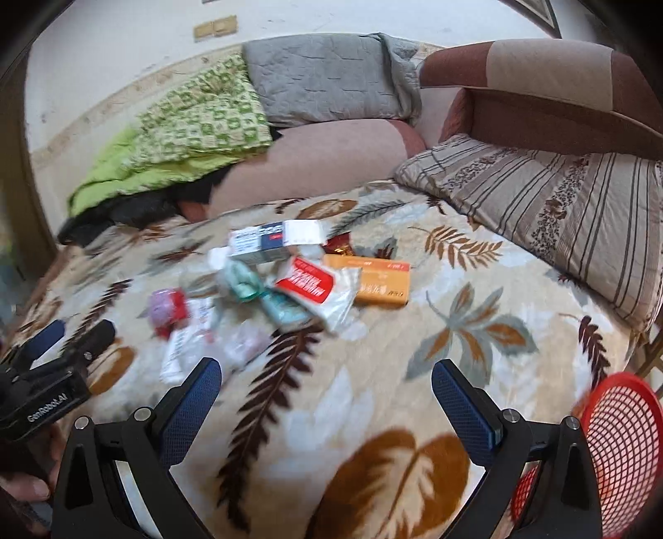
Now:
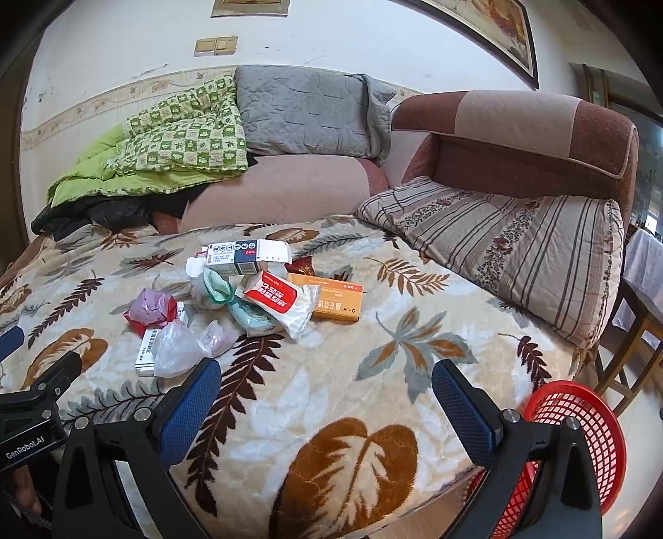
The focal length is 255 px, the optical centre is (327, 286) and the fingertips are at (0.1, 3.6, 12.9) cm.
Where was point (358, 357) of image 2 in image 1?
[407, 351]
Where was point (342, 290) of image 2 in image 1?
[386, 270]
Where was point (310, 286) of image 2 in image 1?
[350, 269]
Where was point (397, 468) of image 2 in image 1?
[445, 483]
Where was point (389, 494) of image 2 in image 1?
[434, 511]
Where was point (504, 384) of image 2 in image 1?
[565, 377]
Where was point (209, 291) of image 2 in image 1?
[233, 286]
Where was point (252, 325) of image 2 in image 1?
[284, 320]
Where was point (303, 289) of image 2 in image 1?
[342, 273]
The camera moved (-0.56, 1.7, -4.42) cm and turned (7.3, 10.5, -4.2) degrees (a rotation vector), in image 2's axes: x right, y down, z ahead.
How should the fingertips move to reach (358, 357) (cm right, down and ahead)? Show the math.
Same point in image 1: (407, 351)
Lens distortion: small
With the camera's turn undone = (407, 351) rotated by (-7.3, -10.5, 4.2) degrees = (354, 388)
Shift in y = 388 - 357 = 31 px
Pixels from centre = 388 - 286 = 102 px
Depth = (focal length * move down - pixels from centre * move ahead) / shift = (255 * 1.7 - 102 * (-4.42)) / 31 = (433.5 - (-450.84)) / 31 = 884.34 / 31 = 28.5 cm
Right of the camera ≈ 3.6 cm
Down from the camera ≈ 8.2 cm
Offset = (right, down, depth) - fingertips = (3.6, 8.2, 28.5) - (0.1, 3.6, 12.9) = (3.5, 4.6, 15.6) cm
Between the fingers? no
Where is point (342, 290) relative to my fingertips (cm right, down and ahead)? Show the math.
Same point in image 1: (386, 270)
Lens distortion: small
With the camera's turn undone = (386, 270) rotated by (-7.3, -10.5, 4.2) degrees = (338, 305)
Shift in y = 305 - 290 = 15 px
Pixels from centre = 305 - 286 = 19 px
Depth = (focal length * move down - pixels from centre * move ahead) / shift = (255 * 1.7 - 19 * (-4.42)) / 15 = (433.5 - (-83.98)) / 15 = 517.48 / 15 = 34.5 cm
Right of the camera = (x - centre x) * depth / focal length = (342 - 327) * 34.5 / 255 = 2.0 cm
Down from the camera = (y - centre y) * depth / focal length = (290 - 286) * 34.5 / 255 = 0.5 cm
Offset = (right, down, depth) - fingertips = (2.0, 0.5, 34.5) - (0.1, 3.6, 12.9) = (1.9, -3.1, 21.6) cm
Between the fingers? no
